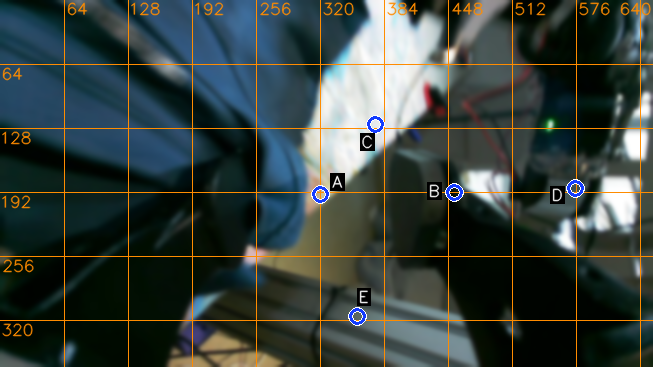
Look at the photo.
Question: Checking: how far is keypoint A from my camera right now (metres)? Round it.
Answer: ~0.26 m

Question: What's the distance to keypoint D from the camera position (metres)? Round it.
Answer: ~0.27 m

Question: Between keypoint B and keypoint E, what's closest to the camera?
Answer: keypoint B

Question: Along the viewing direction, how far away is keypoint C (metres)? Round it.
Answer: ~0.37 m

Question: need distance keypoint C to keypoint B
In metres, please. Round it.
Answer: ~0.30 m

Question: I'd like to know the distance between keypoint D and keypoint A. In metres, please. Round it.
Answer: ~0.25 m

